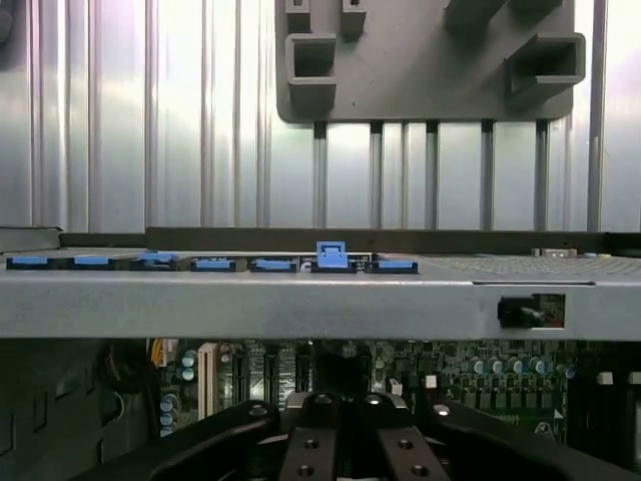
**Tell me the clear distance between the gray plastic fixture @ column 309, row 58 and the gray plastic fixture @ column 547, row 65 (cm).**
About 11.7 centimetres

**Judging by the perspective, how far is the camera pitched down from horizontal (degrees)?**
About 88 degrees

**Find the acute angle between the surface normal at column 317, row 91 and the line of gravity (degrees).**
About 86 degrees

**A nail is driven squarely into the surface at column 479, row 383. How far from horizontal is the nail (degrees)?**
About 88 degrees

